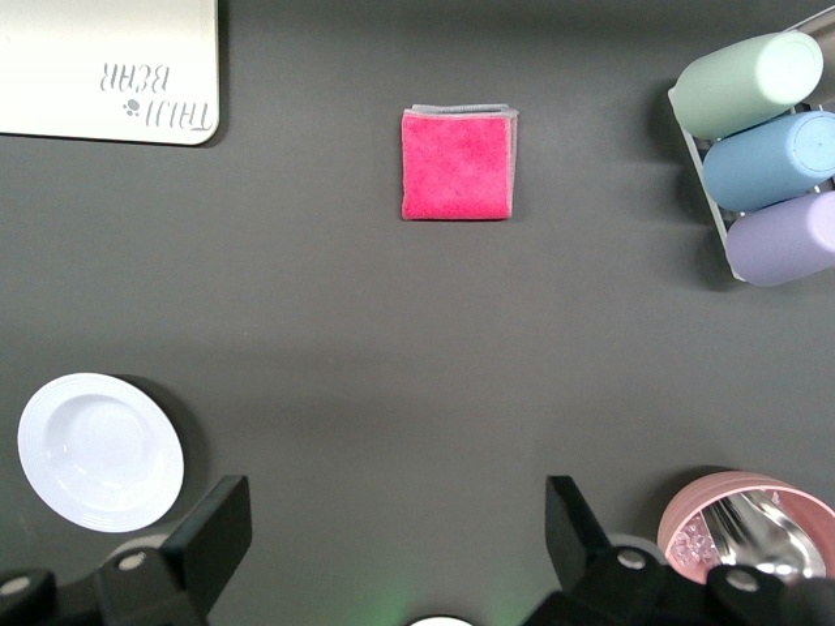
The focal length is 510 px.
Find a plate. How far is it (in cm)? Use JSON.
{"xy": [99, 450], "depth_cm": 67.2}
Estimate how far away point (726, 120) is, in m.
0.465
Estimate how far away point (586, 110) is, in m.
0.541
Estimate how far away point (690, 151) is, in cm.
53.7
